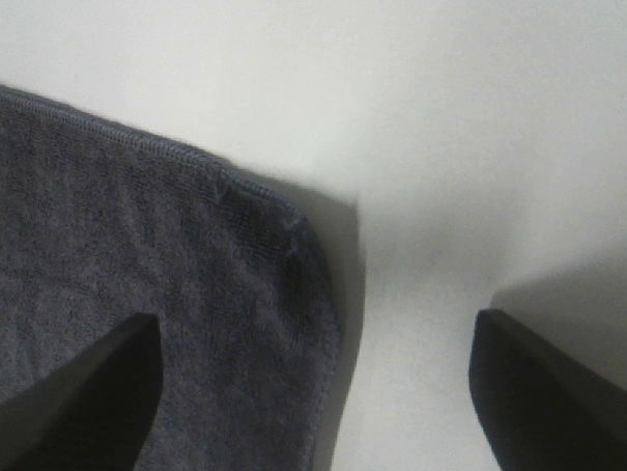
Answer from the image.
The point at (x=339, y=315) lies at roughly 0.153 meters from the camera.
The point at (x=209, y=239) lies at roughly 0.171 meters from the camera.
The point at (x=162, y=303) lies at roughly 0.190 meters from the camera.
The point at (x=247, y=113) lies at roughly 0.153 meters from the camera.
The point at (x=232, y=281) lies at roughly 0.170 meters from the camera.
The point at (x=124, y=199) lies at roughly 0.189 meters from the camera.
